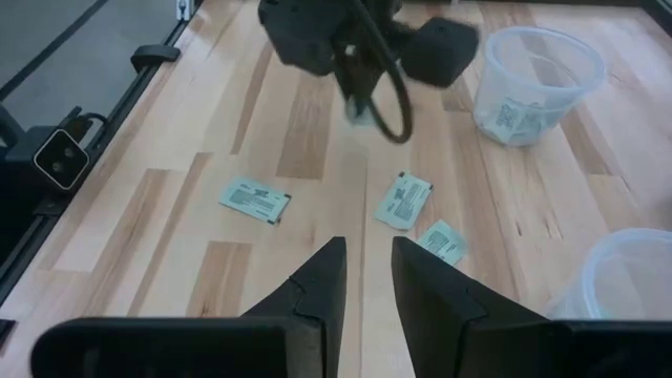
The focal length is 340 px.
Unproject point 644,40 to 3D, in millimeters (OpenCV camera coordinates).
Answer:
(453, -224, 501)

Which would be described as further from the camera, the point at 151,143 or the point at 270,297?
the point at 151,143

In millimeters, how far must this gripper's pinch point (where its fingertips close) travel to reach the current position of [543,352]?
70

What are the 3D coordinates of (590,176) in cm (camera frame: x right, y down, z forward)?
(25.7, -1.5, 34.3)

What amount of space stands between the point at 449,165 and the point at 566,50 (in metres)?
0.17

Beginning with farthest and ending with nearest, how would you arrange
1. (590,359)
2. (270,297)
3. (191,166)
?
1. (191,166)
2. (270,297)
3. (590,359)

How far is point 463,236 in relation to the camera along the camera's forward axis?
30.1 centimetres

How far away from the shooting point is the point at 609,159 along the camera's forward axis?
359mm

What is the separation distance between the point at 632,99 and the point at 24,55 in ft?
9.50

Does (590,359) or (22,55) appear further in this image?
(22,55)

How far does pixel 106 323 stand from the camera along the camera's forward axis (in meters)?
0.04

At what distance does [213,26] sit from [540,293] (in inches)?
21.12

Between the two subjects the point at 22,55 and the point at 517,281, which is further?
the point at 22,55

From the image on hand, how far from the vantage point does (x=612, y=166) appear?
0.35 m

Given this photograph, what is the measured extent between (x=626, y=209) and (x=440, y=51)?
0.25 meters

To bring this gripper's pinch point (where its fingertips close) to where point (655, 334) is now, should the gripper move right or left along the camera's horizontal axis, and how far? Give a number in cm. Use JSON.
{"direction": "right", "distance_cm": 2.3}

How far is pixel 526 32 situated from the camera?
35.0 cm

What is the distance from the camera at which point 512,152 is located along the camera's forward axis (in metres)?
0.36

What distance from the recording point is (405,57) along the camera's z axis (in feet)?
0.79

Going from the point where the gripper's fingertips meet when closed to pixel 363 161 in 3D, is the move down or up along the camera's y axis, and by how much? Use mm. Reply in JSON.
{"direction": "up", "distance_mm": 50}

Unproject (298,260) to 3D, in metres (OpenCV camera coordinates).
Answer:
(-0.032, 0.058, 0.285)

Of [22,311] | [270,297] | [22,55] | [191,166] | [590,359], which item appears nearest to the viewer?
[590,359]

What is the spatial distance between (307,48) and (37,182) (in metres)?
0.27

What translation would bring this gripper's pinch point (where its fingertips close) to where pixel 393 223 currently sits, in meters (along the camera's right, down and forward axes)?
(0.039, 0.009, 0.198)

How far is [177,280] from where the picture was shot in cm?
27.4

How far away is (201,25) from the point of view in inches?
20.17

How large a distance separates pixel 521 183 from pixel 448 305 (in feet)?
1.04
